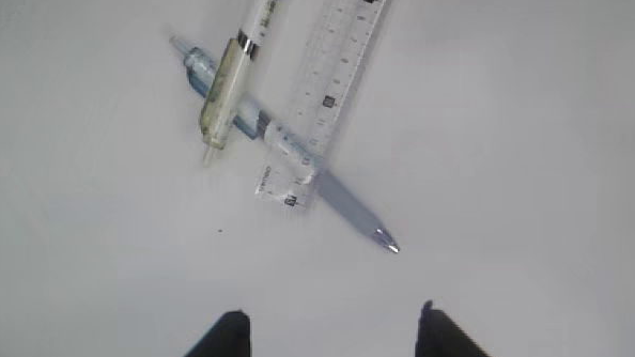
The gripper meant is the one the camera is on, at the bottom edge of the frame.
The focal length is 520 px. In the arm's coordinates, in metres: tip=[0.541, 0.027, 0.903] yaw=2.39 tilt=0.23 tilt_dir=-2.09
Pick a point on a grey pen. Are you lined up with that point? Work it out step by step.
Grey pen: pixel (254, 123)
Going straight down, the gripper lands at: (345, 232)
Offset right in the picture ≈ -0.043 m
Offset up in the picture ≈ 0.054 m
Picture right, in the arm's axes = (cos(yaw), sin(yaw)) = (cos(2.39), sin(2.39)) = (-0.731, 0.683)
Picture up, in the arm's axes = (-sin(yaw), cos(yaw)) = (-0.683, -0.731)
Move = offset right · picture right + offset up · picture up = -0.043 · (-0.731, 0.683) + 0.054 · (-0.683, -0.731) = (-0.005, -0.069) m
Target = tip + move = (0.541, 0.027) + (-0.005, -0.069) = (0.536, -0.042) m
Distance to move = √((-0.005)² + (-0.069)²) = 0.069 m
Lined up (within 0.02 m)? 0.069 ≥ 0.02, so no
